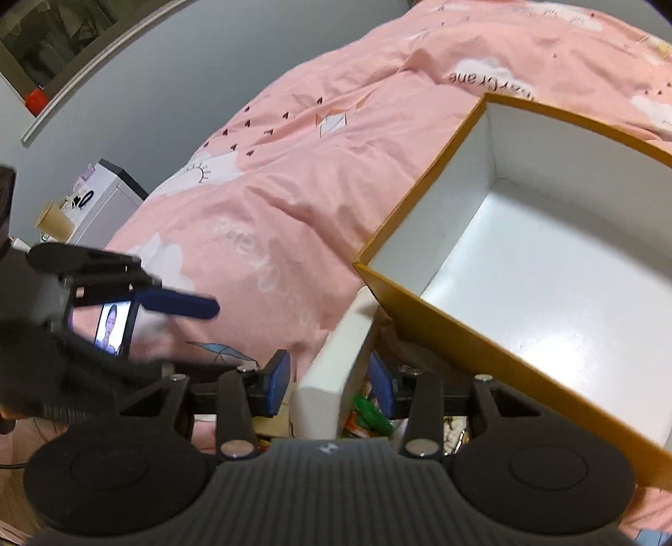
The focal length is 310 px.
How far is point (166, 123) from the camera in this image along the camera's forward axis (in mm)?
1066

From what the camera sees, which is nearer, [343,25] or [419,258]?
[419,258]

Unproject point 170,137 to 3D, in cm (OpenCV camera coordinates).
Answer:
(-68.3, -62.1, 111.2)

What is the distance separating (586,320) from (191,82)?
145.4cm

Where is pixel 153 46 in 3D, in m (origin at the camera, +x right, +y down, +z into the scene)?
(-0.699, -0.931, 0.822)

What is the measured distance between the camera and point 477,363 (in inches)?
7.41

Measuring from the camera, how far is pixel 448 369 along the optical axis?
0.25m

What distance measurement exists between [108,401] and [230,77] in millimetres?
1472

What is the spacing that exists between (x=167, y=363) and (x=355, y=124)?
352mm

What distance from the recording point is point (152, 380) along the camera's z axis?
113 mm

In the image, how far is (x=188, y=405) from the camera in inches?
2.98

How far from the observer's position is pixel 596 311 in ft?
0.69

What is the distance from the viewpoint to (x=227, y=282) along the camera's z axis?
0.782 feet

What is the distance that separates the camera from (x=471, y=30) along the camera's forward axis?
1.190 ft

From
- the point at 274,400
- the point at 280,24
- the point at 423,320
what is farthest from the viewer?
the point at 280,24

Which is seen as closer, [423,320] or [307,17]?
[423,320]

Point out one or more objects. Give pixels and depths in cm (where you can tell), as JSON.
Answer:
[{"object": "bed", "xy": [273, 201], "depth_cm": 26.1}, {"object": "orange box", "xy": [496, 348]}, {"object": "white box", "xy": [336, 370], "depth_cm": 17.4}]

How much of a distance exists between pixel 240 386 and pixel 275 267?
16.9cm
